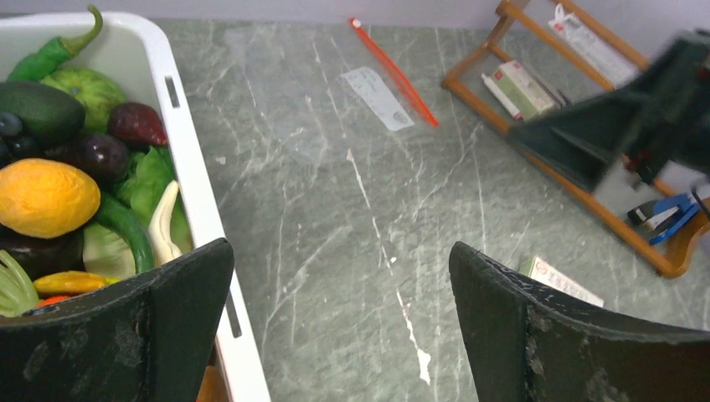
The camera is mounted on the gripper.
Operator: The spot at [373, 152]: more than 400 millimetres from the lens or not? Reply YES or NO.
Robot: YES
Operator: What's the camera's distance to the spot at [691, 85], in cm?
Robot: 20.9 centimetres
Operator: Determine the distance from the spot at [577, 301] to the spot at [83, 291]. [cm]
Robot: 29.5 centimetres
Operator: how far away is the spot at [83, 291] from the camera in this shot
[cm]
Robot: 25.0 centimetres
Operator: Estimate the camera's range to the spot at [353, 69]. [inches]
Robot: 24.3 inches
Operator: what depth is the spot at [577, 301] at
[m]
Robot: 0.085 metres
